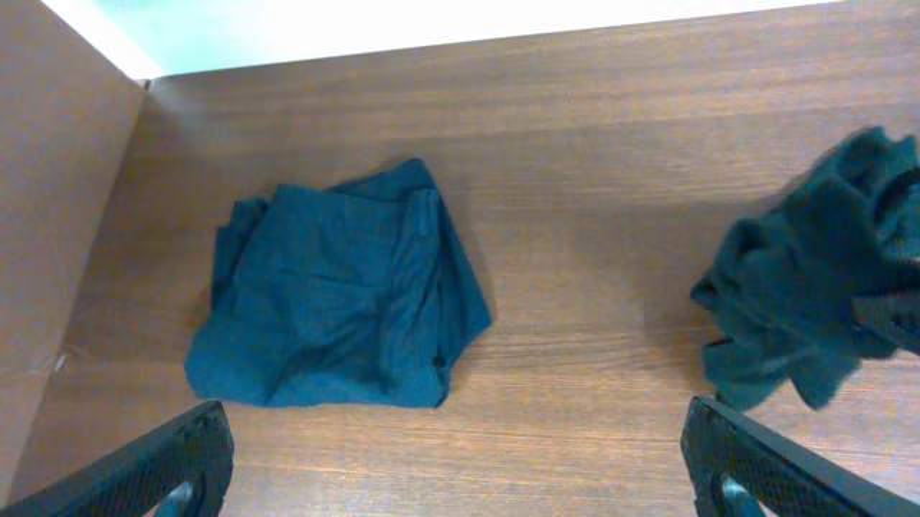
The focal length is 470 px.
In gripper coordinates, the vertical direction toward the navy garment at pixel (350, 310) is down.
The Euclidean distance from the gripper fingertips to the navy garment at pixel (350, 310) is 15.7 in.
